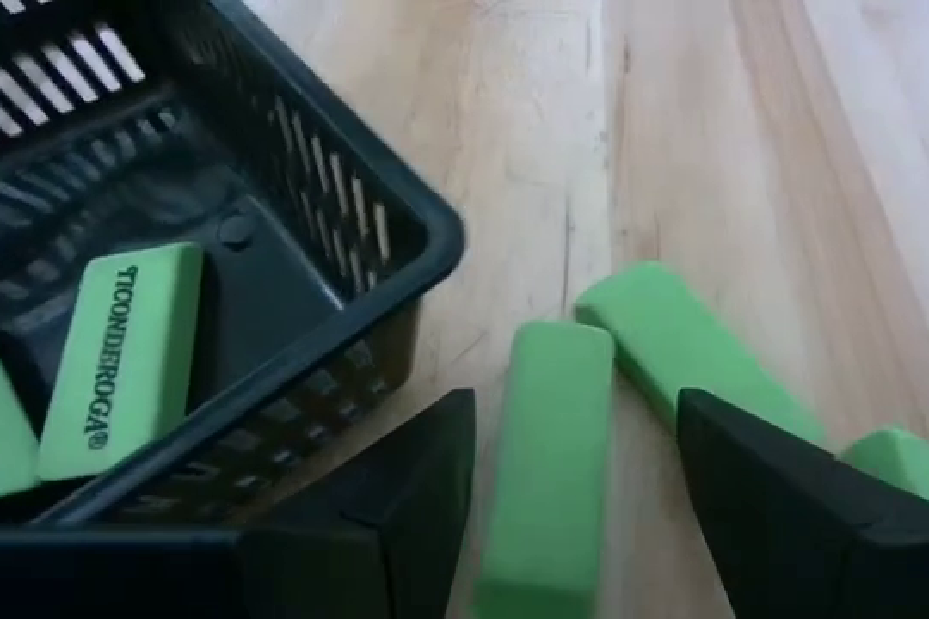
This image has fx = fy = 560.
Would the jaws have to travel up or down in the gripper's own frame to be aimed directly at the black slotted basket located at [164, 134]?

up

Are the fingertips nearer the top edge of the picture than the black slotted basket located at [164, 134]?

no

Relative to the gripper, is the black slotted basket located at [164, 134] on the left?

yes

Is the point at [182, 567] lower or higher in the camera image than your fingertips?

lower

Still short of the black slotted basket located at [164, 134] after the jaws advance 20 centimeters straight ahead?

no

